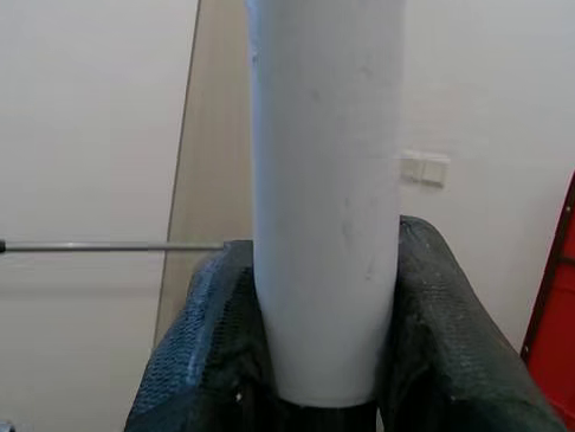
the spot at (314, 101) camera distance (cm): 6
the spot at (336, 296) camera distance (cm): 7
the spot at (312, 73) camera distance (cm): 6
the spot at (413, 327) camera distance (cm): 7
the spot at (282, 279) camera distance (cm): 7
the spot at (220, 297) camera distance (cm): 7
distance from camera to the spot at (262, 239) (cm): 7
